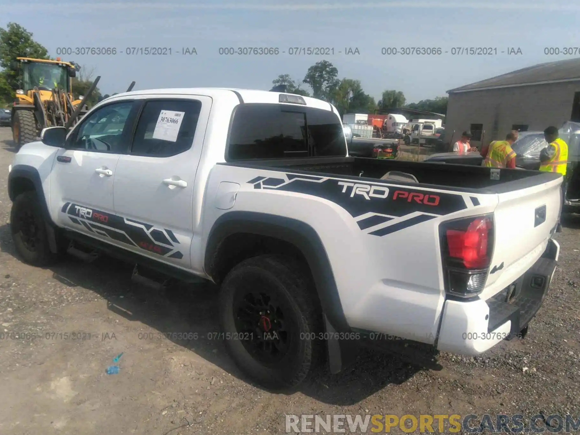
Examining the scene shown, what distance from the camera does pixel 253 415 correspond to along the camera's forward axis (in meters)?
2.87

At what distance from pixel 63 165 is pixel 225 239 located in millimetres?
2311

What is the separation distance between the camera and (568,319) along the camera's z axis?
4.19 metres

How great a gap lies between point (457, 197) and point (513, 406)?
1.63 metres

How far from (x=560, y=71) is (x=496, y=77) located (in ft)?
21.6

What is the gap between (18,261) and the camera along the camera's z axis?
5.40m

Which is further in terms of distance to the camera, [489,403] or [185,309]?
[185,309]

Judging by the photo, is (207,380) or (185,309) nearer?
(207,380)

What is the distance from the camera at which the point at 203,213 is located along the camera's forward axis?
10.6ft

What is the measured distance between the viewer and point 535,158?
372 inches

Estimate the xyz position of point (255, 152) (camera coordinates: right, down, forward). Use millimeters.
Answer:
(-268, -499, 3575)

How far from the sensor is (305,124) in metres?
4.09

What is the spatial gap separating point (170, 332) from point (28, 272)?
2218 millimetres

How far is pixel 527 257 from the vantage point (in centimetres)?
289

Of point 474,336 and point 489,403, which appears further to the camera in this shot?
point 489,403

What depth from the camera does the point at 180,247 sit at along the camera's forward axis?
11.2 feet

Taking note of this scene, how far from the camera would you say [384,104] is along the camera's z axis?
2963 inches

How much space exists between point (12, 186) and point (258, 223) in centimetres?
378

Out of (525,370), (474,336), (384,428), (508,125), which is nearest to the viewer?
(474,336)

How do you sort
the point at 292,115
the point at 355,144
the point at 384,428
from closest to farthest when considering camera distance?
the point at 384,428, the point at 292,115, the point at 355,144

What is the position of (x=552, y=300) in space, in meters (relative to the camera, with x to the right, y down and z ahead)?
(2.64, 0.84, 4.62)

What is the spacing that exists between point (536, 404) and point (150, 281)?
2.93m

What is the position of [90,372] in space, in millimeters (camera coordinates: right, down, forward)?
(-1416, 1099, 3283)
